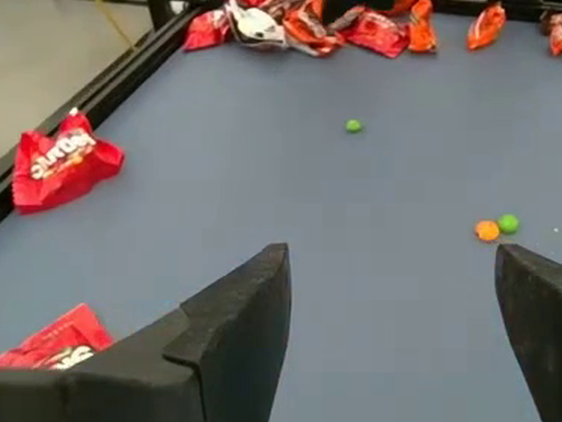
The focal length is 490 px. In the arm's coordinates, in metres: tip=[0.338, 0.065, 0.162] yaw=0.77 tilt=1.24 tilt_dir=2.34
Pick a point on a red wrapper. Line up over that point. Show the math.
Red wrapper: pixel (64, 163)
Going straight down, the gripper lands: below the image
Error right in the image ≈ -0.218 m
Error up in the image ≈ 0.214 m
Image right, in the arm's axes = (cos(yaw), sin(yaw)) = (cos(0.77), sin(0.77)) = (0.718, 0.696)
Image up, in the arm's axes = (-sin(yaw), cos(yaw)) = (-0.696, 0.718)
Move = error right * image right + error up * image up = -0.218 * (0.718, 0.696) + 0.214 * (-0.696, 0.718) = (-0.305, 0.002) m
Goal = tip + move = (0.338, 0.065) + (-0.305, 0.002) = (0.033, 0.067) m
Distance to move = sqrt((-0.305)^2 + 0.002^2) = 0.305 m
Already lined up (within 0.02 m)? 0.305 >= 0.02, so no
